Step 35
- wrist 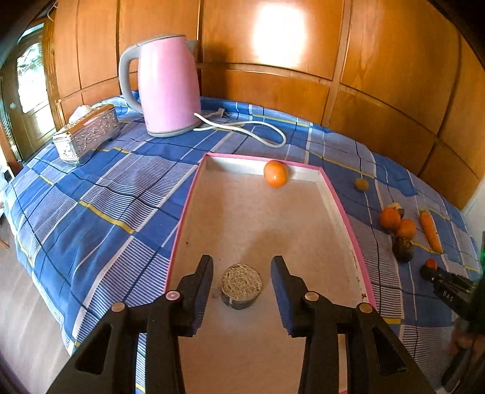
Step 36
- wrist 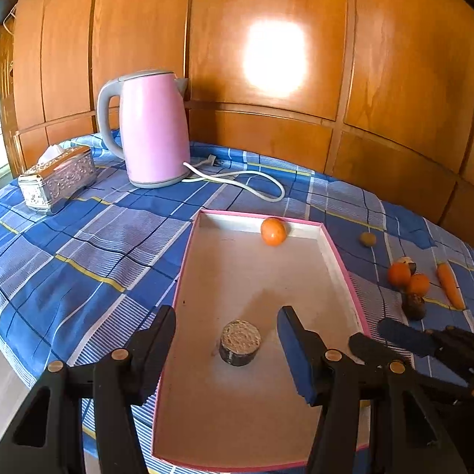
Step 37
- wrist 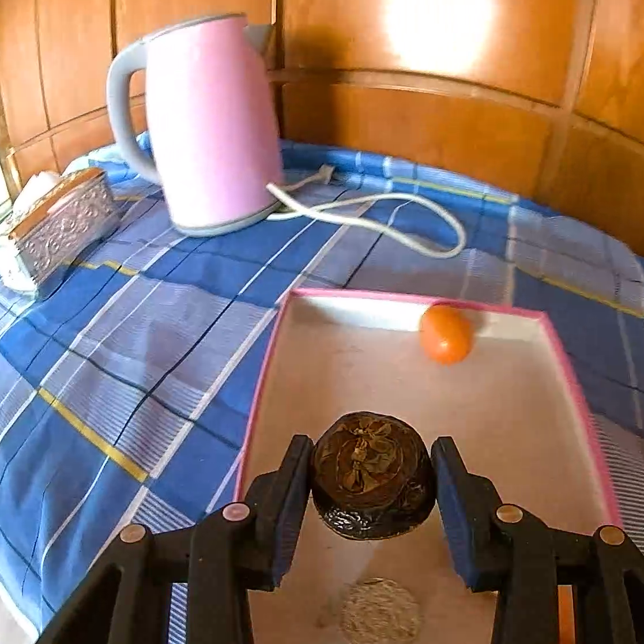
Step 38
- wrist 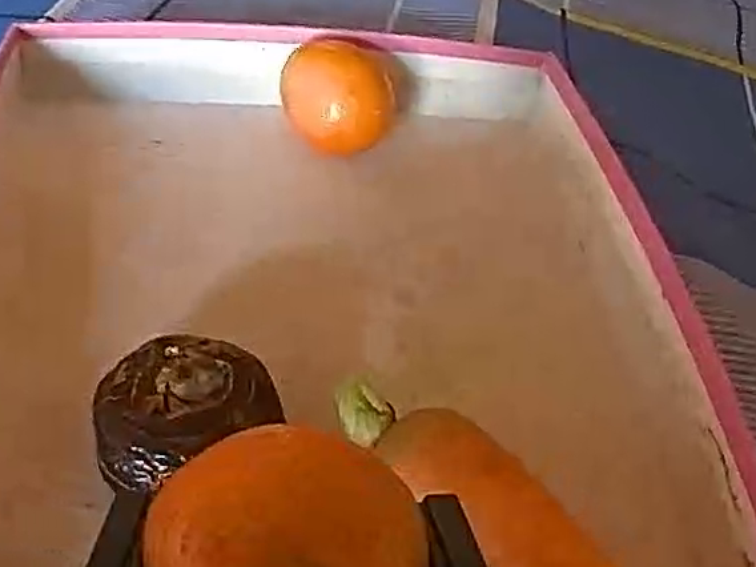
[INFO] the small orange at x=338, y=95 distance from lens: 10 in
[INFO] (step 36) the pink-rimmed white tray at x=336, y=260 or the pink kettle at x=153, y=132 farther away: The pink kettle
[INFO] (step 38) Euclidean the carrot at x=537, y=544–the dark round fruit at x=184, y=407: 3 in
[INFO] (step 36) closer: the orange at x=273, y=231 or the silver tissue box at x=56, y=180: The orange
